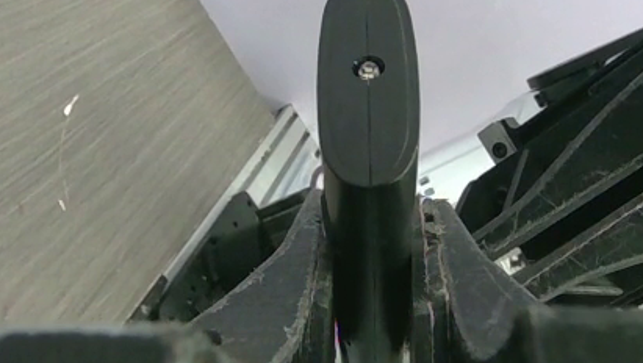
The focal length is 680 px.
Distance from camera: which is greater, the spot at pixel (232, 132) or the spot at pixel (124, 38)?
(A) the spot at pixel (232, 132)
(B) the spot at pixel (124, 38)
(A) the spot at pixel (232, 132)
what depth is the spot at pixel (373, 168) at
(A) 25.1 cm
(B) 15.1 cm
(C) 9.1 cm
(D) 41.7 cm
(C) 9.1 cm
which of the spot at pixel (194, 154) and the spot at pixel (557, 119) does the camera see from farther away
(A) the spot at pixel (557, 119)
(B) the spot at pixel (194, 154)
(B) the spot at pixel (194, 154)
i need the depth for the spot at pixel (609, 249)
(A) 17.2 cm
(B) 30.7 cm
(A) 17.2 cm
